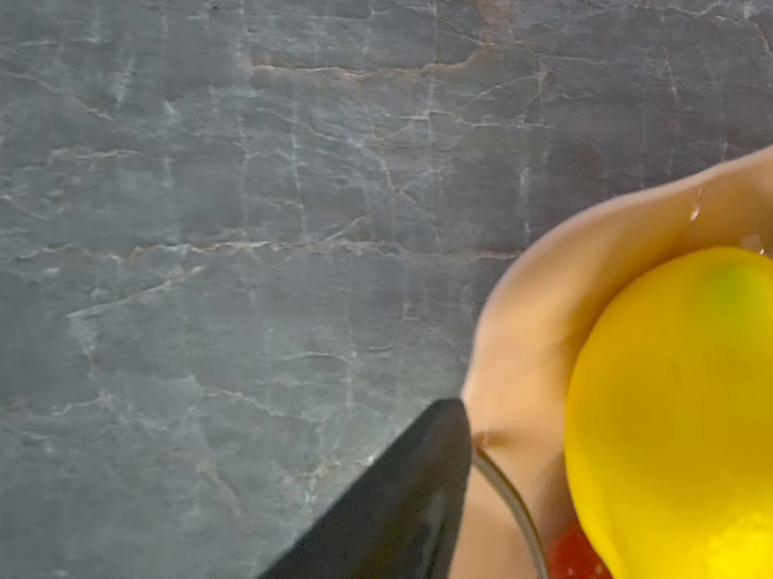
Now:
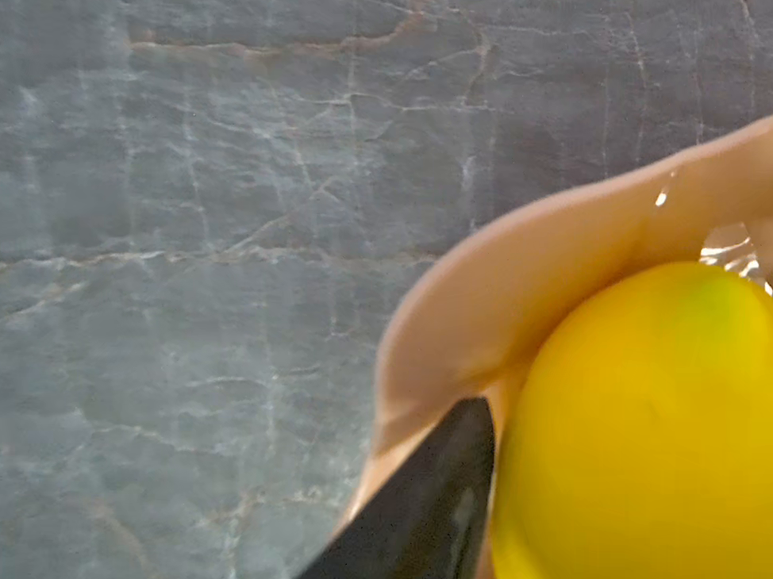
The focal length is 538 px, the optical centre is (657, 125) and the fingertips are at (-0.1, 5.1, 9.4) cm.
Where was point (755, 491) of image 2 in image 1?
[764, 432]
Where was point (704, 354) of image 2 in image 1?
[724, 325]
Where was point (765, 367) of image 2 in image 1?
out of view
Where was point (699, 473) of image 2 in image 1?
[728, 418]
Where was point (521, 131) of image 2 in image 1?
[570, 146]
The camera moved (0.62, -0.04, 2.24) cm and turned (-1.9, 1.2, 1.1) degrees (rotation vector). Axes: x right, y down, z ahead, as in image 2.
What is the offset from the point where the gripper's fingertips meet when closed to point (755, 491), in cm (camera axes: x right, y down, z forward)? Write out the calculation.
Match in image 1: (764, 432)
Lens distortion: small
Without the rotation = (764, 432) rotated by (1.9, -1.2, -1.1) degrees = (756, 406)
Disparity in y = 406 - 491 = -85 px
Pixels from centre = 406 - 125 = 281 px
Depth = (focal length * move down - pixels from centre * move ahead) / disparity = (538 * (-0.04) - 281 * 2.24) / (-85) = (-21.52 - 629.44) / (-85) = -650.96 / (-85) = 7.7 cm
Right of the camera: about 1.4 cm
Down from the camera: about 4.9 cm
From the fingertips = (right, down, depth) - fingertips = (1.4, 4.9, 7.7) - (-0.1, 5.1, 9.4) = (1.5, -0.2, -1.7) cm
Between the fingers? yes
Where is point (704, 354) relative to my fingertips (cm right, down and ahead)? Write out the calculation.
Match in image 1: (724, 325)
Lens distortion: small
Without the rotation = (724, 325) rotated by (1.9, -1.2, -1.1) degrees = (715, 303)
Disparity in y = 303 - 354 = -51 px
Pixels from centre = 303 - 125 = 178 px
Depth = (focal length * move down - pixels from centre * move ahead) / disparity = (538 * (-0.04) - 178 * 2.24) / (-51) = (-21.52 - 398.72) / (-51) = -420.24 / (-51) = 8.2 cm
Right of the camera: about 0.7 cm
Down from the camera: about 3.3 cm
From the fingertips = (right, down, depth) - fingertips = (0.7, 3.3, 8.2) - (-0.1, 5.1, 9.4) = (0.8, -1.8, -1.2) cm
Between the fingers? no
